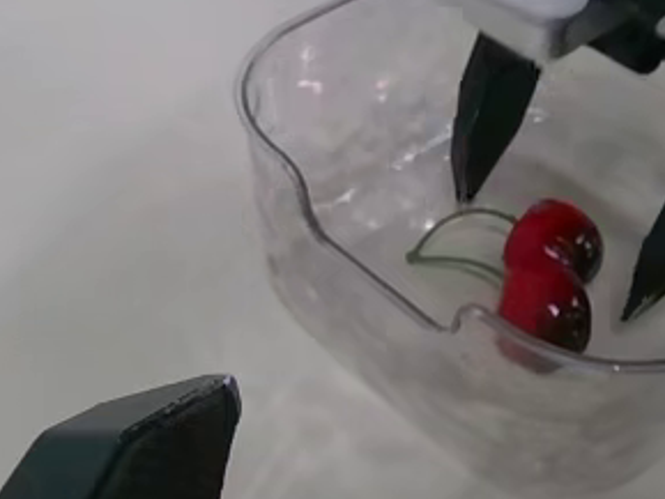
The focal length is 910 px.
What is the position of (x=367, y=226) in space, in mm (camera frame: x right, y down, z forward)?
(12, -8, 309)

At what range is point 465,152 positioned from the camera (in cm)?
29.5

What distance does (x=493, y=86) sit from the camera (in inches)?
11.10

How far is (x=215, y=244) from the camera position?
11.98 inches

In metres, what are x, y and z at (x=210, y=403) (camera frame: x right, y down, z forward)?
(-0.012, 0.016, 0.093)

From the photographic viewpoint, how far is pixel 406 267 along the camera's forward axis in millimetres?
297

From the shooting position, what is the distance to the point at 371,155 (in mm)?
324

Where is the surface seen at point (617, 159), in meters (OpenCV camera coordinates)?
(0.106, -0.034, 0.332)

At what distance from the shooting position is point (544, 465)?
0.813 ft

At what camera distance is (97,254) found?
0.30 metres

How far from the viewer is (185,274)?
0.30 metres

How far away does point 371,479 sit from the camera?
24.7 centimetres

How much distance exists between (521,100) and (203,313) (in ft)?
0.40

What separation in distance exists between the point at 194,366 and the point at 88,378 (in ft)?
0.10
